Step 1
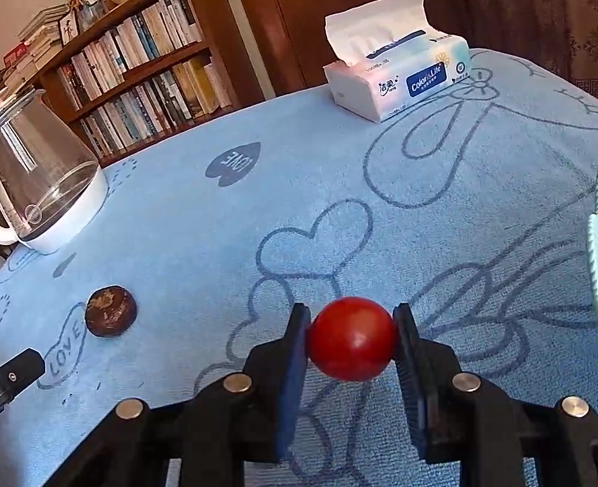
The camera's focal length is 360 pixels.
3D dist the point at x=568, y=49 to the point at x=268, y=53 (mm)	1020
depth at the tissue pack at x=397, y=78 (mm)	289
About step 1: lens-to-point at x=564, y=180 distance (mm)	176
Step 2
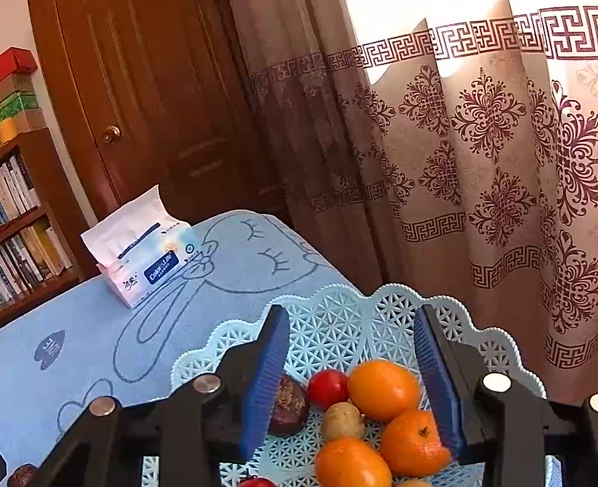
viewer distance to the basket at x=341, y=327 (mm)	245
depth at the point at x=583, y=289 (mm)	312
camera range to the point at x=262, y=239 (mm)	454
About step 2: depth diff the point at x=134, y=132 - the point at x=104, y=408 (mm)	1175
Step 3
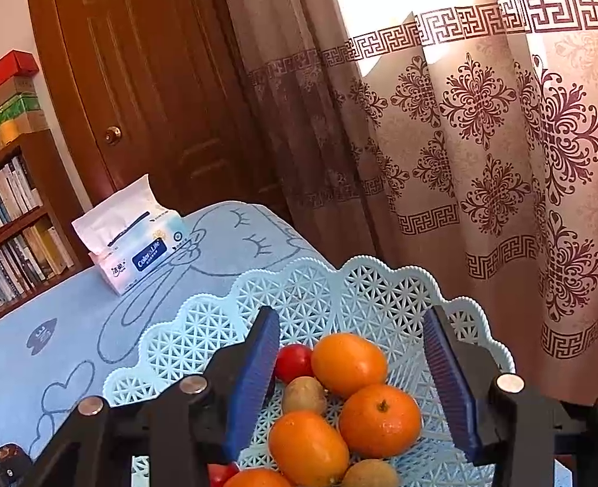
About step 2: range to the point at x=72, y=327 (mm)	410
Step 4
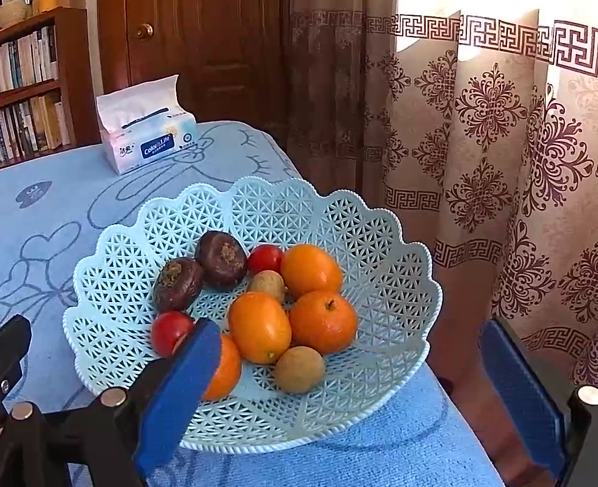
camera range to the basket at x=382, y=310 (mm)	219
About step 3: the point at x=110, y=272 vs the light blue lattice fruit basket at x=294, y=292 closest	light blue lattice fruit basket at x=294, y=292
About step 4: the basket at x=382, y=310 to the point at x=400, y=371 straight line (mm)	66
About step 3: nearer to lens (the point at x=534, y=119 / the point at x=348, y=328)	point at x=348, y=328
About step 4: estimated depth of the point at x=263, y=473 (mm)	150
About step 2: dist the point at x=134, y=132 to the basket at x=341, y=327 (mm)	1294
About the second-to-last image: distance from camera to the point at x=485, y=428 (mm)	64
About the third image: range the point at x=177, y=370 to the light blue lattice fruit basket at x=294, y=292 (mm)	97
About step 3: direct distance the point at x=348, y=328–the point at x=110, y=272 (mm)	311
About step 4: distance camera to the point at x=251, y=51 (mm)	1271
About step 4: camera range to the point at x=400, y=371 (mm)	155
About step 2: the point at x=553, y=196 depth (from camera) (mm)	383
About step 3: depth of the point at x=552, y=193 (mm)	295
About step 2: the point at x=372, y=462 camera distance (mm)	149
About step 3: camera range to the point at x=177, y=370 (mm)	219
